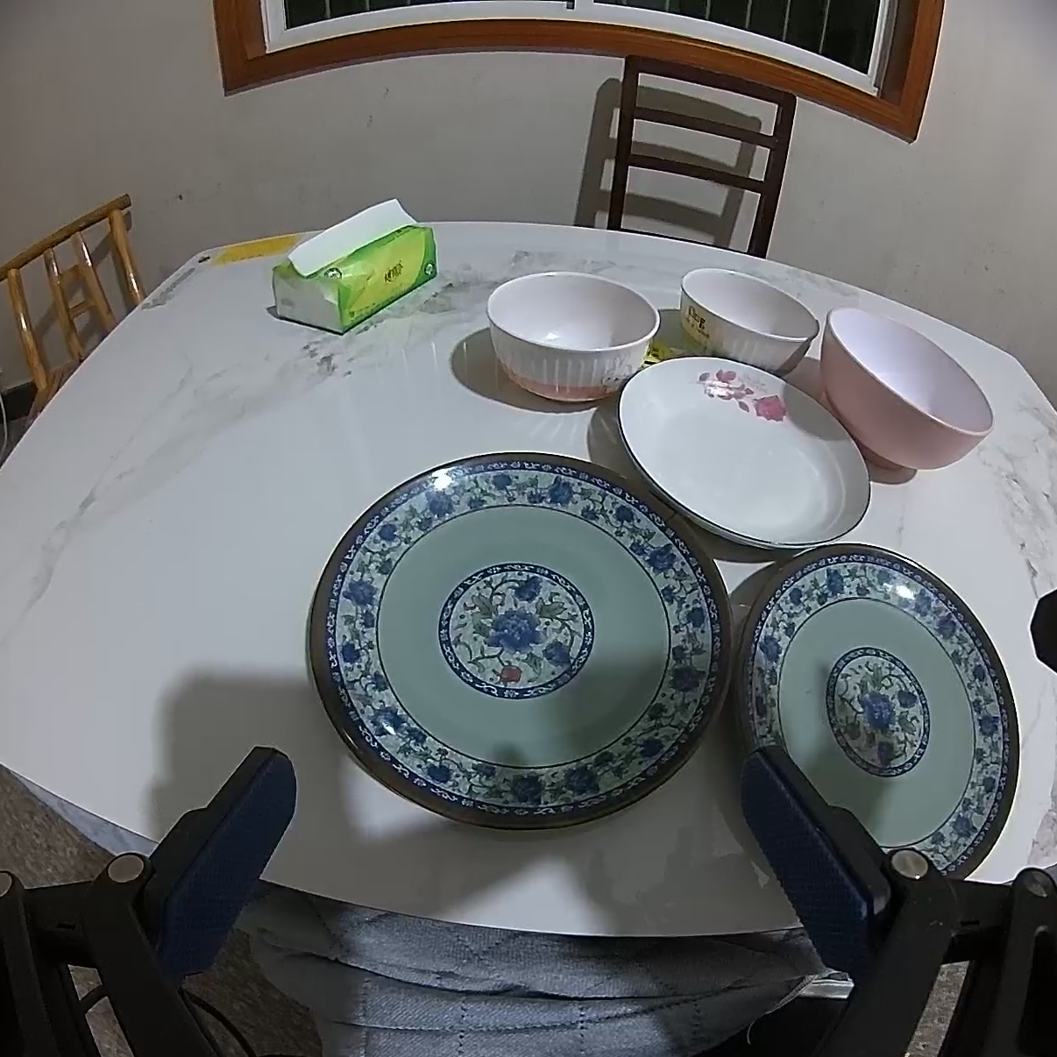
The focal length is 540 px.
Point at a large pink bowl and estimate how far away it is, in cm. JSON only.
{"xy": [914, 409], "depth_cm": 25.7}
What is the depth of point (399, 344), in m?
0.399
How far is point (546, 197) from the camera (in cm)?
95.3
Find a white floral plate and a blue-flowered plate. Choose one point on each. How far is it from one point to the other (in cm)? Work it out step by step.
White floral plate: pixel (734, 444), depth ≈ 34.1 cm
Blue-flowered plate: pixel (520, 642), depth ≈ 25.5 cm
Offset across the image ≈ 19.4 cm
Depth offset = 34.1 − 25.5 = 8.6 cm
Straight-line distance = √(offset across the image² + depth offset²) = √(19.4² + 8.6²) = 21.2 cm
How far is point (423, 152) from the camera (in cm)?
85.7
